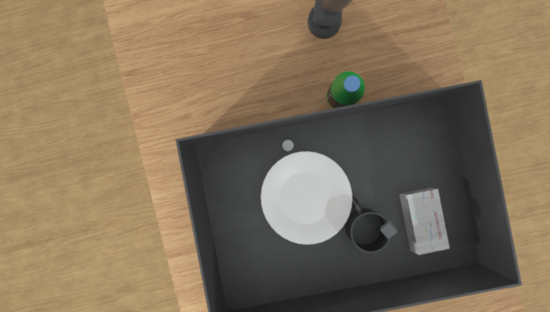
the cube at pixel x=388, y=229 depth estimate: 3.8 feet
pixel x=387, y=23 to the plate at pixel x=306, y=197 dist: 1.5 feet
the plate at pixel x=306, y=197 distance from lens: 4.0 feet
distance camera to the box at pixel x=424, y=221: 4.0 feet
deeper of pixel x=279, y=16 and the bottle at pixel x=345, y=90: pixel x=279, y=16
